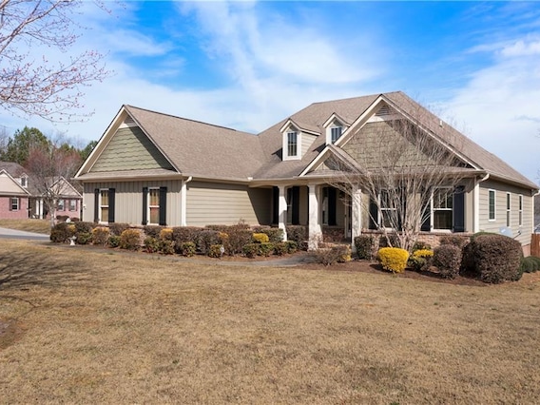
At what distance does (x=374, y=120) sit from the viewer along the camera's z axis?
17812 mm

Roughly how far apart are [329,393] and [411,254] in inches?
416

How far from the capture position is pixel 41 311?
345 inches

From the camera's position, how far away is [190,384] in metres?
5.30

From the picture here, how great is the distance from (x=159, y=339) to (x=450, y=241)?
11.4m

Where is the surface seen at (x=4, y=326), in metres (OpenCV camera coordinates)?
(-4.57, 2.13, 7.76)

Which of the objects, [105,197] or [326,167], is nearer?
[326,167]

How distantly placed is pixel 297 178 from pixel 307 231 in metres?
2.38

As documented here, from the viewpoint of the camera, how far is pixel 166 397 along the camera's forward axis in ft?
16.2

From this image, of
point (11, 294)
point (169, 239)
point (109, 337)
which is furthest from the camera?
point (169, 239)

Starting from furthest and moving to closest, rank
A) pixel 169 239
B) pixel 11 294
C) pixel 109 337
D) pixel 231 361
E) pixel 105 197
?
1. pixel 105 197
2. pixel 169 239
3. pixel 11 294
4. pixel 109 337
5. pixel 231 361

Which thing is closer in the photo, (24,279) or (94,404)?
(94,404)

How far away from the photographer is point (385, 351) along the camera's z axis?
21.2ft

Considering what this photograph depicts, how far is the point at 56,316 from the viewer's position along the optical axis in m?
8.41

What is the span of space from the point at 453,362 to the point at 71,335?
5794 mm

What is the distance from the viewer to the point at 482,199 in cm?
1617

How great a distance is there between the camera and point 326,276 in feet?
43.0

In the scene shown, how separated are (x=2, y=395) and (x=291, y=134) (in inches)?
731

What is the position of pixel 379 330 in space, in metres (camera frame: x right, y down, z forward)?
(1.83, 2.13, 7.53)

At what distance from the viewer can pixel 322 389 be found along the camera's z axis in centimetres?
514

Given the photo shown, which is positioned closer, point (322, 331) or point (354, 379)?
point (354, 379)

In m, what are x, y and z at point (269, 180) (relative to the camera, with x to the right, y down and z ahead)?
(-0.02, -1.04, 20.91)

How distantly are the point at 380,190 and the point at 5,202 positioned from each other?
42.3 m
